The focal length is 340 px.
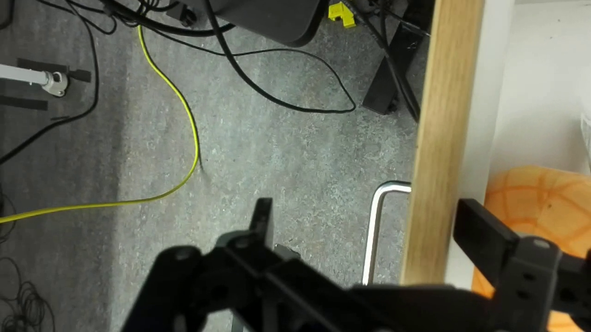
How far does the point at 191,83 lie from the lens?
4.129 ft

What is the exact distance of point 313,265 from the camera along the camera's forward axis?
1.096 metres

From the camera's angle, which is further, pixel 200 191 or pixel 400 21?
pixel 200 191

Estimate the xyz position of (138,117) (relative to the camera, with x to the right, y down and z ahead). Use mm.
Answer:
(-650, -201, 1393)

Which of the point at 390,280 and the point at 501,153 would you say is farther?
the point at 390,280

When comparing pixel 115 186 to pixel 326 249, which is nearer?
pixel 326 249

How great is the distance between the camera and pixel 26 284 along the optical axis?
72.62 inches

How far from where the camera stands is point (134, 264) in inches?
57.55

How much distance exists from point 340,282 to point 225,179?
0.532 meters

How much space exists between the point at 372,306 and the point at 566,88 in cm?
22.7

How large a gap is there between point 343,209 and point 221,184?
463mm

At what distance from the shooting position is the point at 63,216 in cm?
166.0

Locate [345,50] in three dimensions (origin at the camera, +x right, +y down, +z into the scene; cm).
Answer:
(14.5, -34.8, 100.9)

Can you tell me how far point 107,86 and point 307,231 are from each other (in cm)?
107.9

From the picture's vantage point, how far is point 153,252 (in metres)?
1.408

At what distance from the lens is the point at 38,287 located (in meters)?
1.793

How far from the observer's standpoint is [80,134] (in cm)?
156.1

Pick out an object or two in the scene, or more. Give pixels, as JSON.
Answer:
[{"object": "metal handle", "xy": [372, 230]}]
